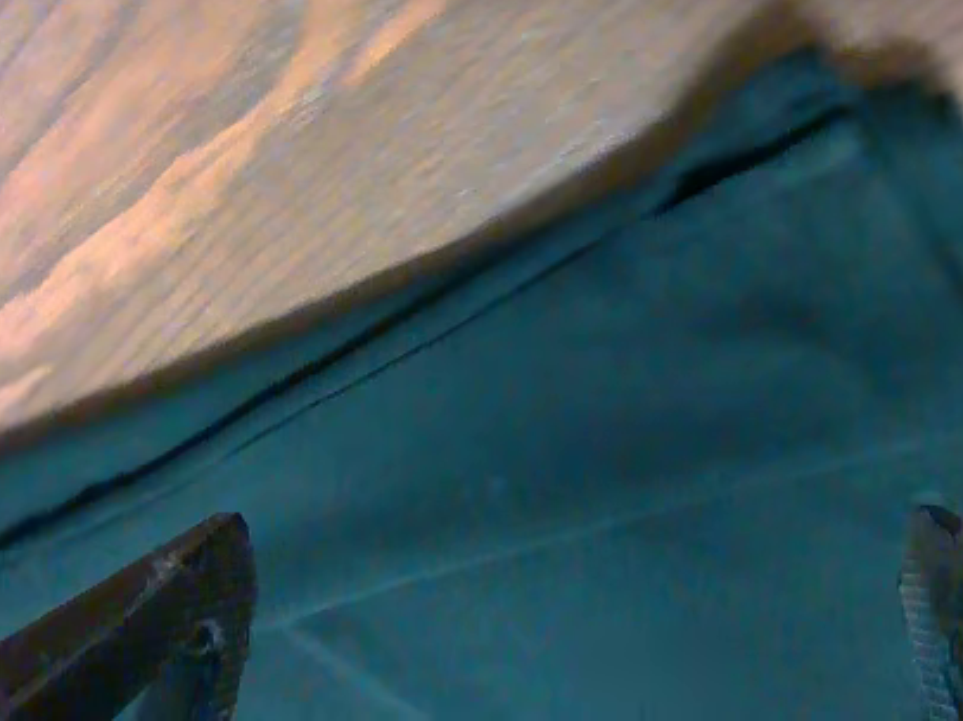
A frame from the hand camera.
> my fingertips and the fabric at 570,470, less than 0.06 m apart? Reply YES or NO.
NO
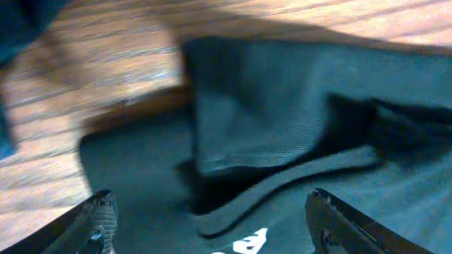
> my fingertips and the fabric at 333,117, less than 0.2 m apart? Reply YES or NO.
YES
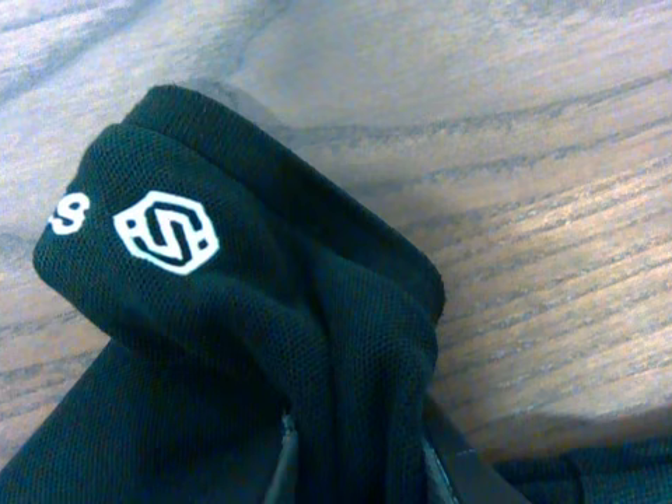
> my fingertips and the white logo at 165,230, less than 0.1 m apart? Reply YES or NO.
YES
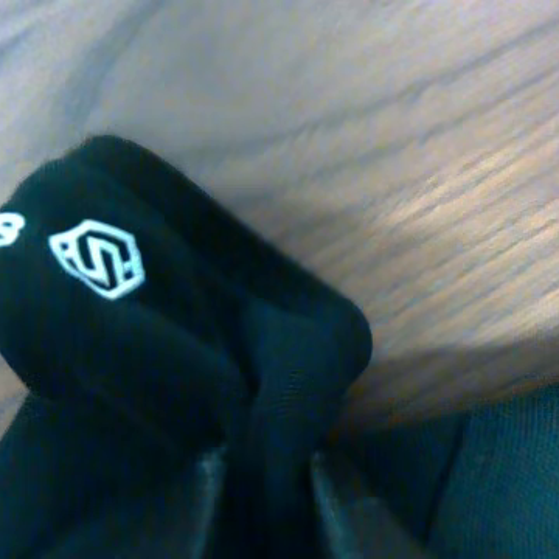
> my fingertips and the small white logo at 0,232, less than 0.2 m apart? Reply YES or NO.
YES
